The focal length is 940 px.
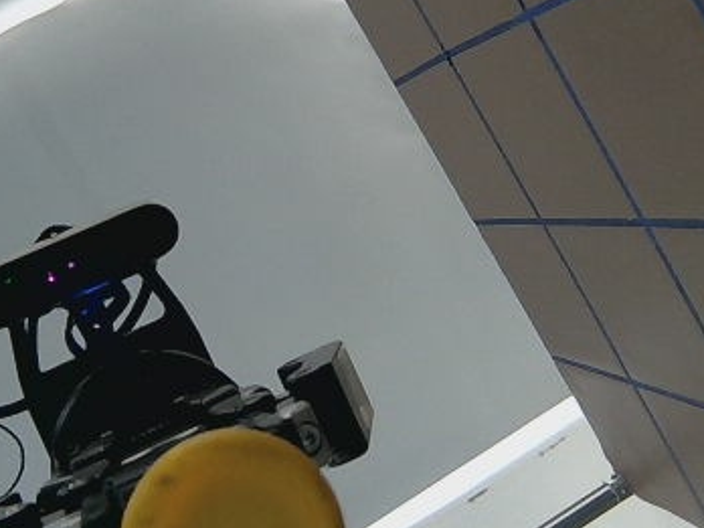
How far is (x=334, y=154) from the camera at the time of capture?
101.71 inches

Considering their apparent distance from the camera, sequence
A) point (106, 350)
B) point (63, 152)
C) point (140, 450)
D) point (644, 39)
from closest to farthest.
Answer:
point (140, 450), point (106, 350), point (644, 39), point (63, 152)

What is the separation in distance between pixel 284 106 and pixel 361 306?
59.0 cm

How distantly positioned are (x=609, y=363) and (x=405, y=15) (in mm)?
527

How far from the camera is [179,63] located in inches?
97.49

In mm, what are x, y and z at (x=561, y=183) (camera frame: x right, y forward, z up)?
(234, 1096, 92)

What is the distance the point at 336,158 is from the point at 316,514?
8.023 ft

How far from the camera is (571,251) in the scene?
3.901 feet

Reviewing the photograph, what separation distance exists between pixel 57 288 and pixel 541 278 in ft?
3.415

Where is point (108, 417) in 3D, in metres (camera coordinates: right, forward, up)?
(-0.085, 0.324, -0.054)

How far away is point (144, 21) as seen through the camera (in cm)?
244.9

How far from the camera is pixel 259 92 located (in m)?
2.528

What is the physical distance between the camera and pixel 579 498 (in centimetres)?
154.9

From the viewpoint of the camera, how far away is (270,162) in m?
2.549

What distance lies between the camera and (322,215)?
2.589 meters

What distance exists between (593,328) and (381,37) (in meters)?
0.492

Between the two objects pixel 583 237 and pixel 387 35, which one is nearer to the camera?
pixel 583 237

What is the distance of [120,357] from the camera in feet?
1.075

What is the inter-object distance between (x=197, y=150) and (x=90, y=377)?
2231 millimetres

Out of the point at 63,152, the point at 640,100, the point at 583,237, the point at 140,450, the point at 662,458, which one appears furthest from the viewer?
the point at 63,152

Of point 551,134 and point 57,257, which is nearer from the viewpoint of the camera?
point 57,257

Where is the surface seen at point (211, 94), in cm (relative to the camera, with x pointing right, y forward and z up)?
(-37.7, 250.1, 45.8)

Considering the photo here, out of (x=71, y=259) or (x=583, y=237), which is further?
(x=583, y=237)
